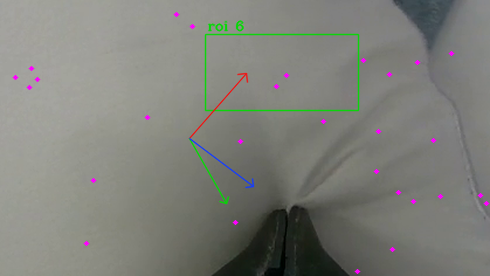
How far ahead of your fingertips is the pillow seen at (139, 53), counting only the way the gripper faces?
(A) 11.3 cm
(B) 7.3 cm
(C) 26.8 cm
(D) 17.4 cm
(A) 11.3 cm
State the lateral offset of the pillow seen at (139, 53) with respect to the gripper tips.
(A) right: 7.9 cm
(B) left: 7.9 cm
(B) left: 7.9 cm
